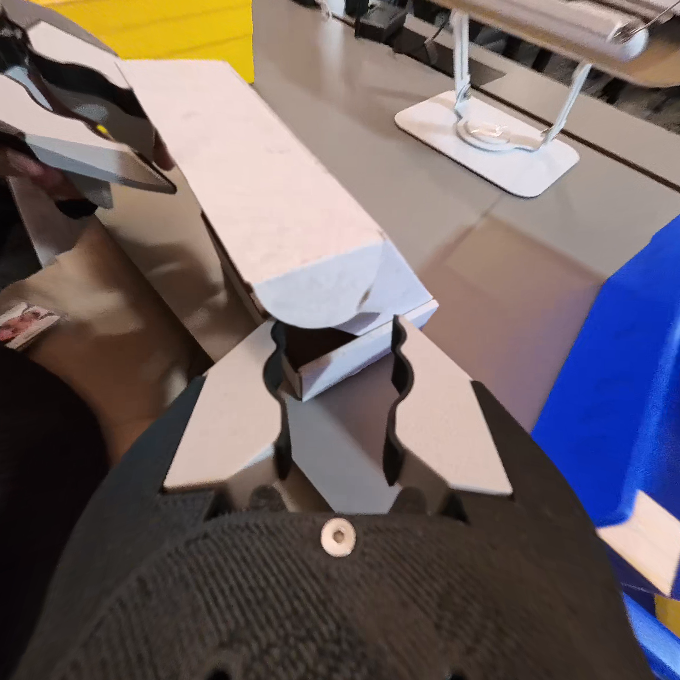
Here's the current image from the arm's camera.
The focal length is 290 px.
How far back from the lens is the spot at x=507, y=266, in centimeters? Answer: 28.8 cm
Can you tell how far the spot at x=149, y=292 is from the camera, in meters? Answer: 0.318 m
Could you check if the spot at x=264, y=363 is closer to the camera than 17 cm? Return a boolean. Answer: true
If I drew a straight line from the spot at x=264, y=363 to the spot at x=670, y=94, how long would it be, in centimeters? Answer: 411.2 cm
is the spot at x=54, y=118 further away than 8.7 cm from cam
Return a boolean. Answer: true
